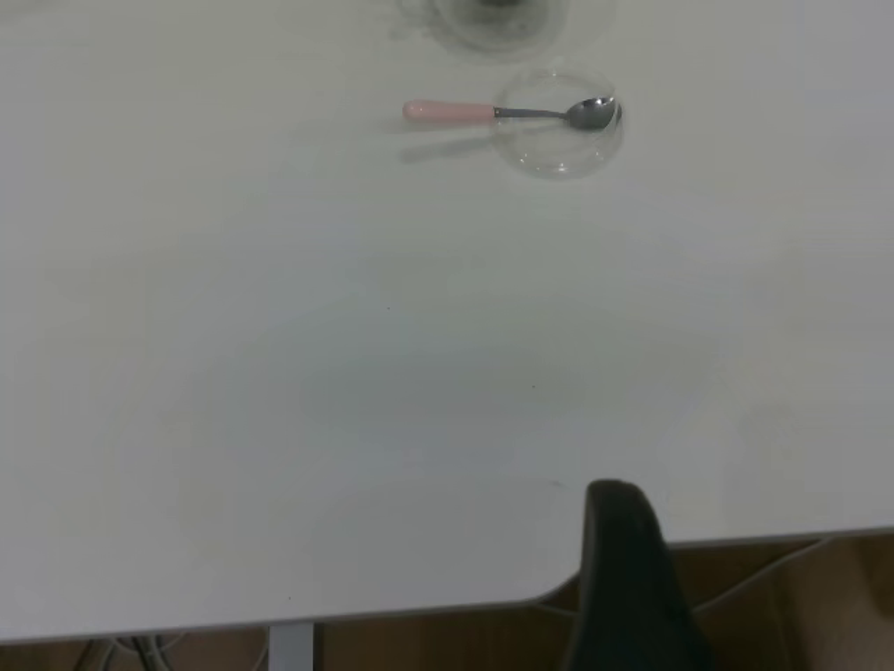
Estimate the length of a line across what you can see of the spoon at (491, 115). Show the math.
True size ≈ 13.8 cm
Endpoints: (405, 118), (615, 113)
Size in the image = √((615 − 405)² + (118 − 113)²) = 210 px
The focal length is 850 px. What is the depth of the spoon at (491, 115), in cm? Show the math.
Distance from the camera = focal length × true size ÷ size in the image = 850 × 13.8 ÷ 210 = 55.9 cm
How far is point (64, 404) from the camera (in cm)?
49.6
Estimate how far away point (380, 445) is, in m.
0.48
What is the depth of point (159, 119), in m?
0.58
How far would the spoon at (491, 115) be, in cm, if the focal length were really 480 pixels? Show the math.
Distance from the camera = focal length × true size ÷ size in the image = 480 × 13.8 ÷ 210 = 31.5 cm
